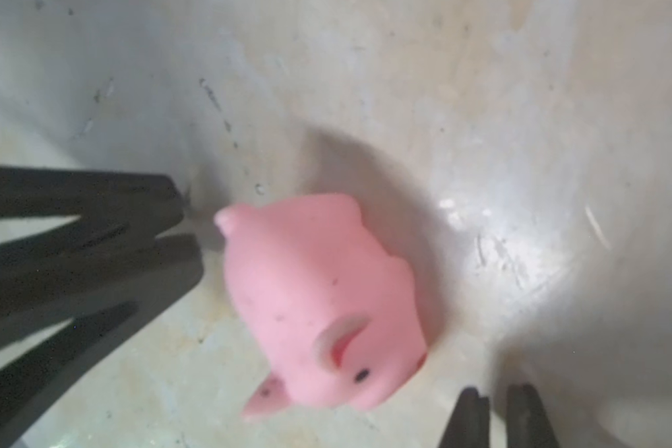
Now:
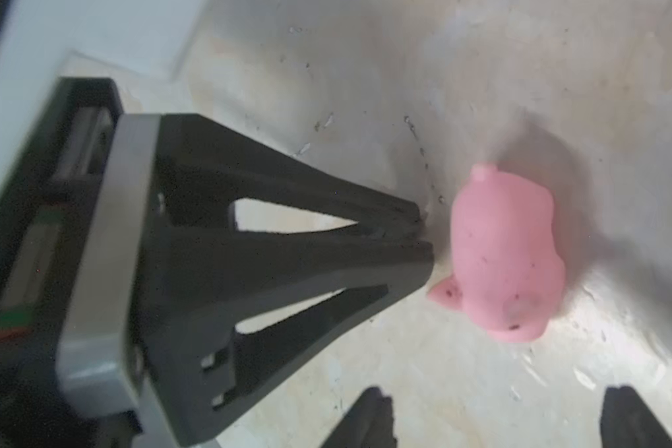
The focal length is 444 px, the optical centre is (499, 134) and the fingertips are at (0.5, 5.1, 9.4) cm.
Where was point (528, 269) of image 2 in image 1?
[330, 290]
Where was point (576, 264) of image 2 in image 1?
[425, 264]
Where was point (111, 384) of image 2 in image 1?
out of view
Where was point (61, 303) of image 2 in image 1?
out of view
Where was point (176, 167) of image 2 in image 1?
out of view
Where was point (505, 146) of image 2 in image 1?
[325, 116]
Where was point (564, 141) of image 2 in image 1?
[397, 105]
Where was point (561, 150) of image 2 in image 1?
[393, 117]
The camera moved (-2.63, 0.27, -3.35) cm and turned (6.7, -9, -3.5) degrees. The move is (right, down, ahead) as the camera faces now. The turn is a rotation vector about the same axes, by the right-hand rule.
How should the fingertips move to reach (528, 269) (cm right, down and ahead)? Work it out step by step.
In image 1: (330, 290)
Lens distortion: small
Corrected for the turn = (330, 290) rotated by (-6.7, 9, 3.5) degrees = (389, 333)
Parallax in x = 389 - 528 = -139 px
Pixels from centre = 389 - 499 = -110 px
Depth = (focal length · move right - pixels from centre · move ahead) / parallax = (444 · (-2.63) - (-110) · (-3.35)) / (-139) = (-1167.72 - 368.5) / (-139) = -1536.22 / (-139) = 11.1 cm
Right of the camera ≈ 0.7 cm
Down from the camera ≈ 3.1 cm
Offset = (right, down, depth) - fingertips = (0.7, 3.1, 11.1) - (0.5, 5.1, 9.4) = (0.2, -2.0, 1.7) cm
Is that point where the fingertips would close? no
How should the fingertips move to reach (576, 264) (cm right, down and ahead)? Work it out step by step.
In image 1: (425, 264)
Lens distortion: small
Corrected for the turn = (425, 264) rotated by (-6.7, 9, 3.5) degrees = (484, 317)
Parallax in x = 484 - 576 = -92 px
Pixels from centre = 484 - 499 = -15 px
Depth = (focal length · move right - pixels from centre · move ahead) / parallax = (444 · (-2.63) - (-15) · (-3.35)) / (-92) = (-1167.72 - 50.25) / (-92) = -1217.97 / (-92) = 13.2 cm
Right of the camera ≈ 2.3 cm
Down from the camera ≈ 3.6 cm
Offset = (right, down, depth) - fingertips = (2.3, 3.6, 13.2) - (0.5, 5.1, 9.4) = (1.8, -1.5, 3.8) cm
Is that point where the fingertips would close? no
